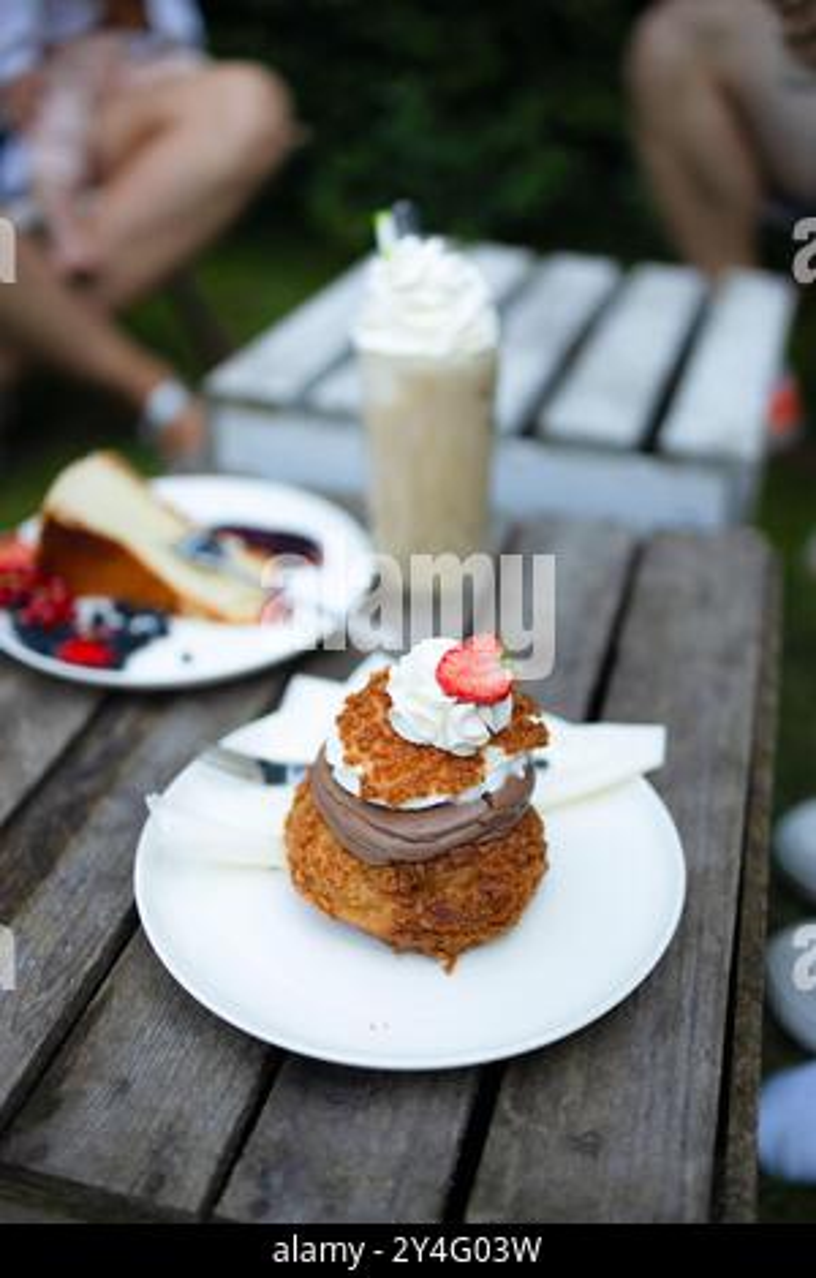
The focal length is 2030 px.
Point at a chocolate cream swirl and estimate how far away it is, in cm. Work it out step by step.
Pixel: (417, 825)
Edge pixels: (325, 819), (523, 814)
Size in pixels = sqrt((523 - 325)^2 + (819 - 814)^2) = 198 px
Actual size ≈ 7.3 cm
Distance = focal length * actual size / size in pixels = 2030 * 7.3 / 198 = 74.8 cm
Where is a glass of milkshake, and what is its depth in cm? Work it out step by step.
Pixel: (428, 401)
Edge pixels: (425, 240), (431, 553)
Size in pixels = sqrt((431 - 425)^2 + (553 - 240)^2) = 313 px
Actual size ≈ 15.6 cm
Distance = focal length * actual size / size in pixels = 2030 * 15.6 / 313 = 101.2 cm
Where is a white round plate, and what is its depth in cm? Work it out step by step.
Pixel: (414, 993)
Edge pixels: (164, 961), (675, 928)
Size in pixels = sqrt((675 - 164)^2 + (961 - 928)^2) = 512 px
Actual size ≈ 19.3 cm
Distance = focal length * actual size / size in pixels = 2030 * 19.3 / 512 = 76.5 cm
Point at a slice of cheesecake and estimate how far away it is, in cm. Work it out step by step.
Pixel: (140, 547)
Edge pixels: (47, 496), (259, 613)
Size in pixels = sqrt((259 - 47)^2 + (613 - 496)^2) = 242 px
Actual size ≈ 12.1 cm
Distance = focal length * actual size / size in pixels = 2030 * 12.1 / 242 = 101.5 cm
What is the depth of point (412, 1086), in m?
0.740
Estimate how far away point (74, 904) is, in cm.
81.8
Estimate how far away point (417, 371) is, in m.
1.000
